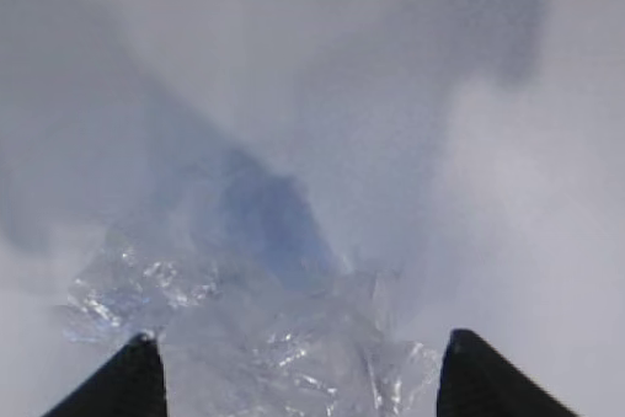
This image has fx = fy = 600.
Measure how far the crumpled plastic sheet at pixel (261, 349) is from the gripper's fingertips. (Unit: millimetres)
47 mm
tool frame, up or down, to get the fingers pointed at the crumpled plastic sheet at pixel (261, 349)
down
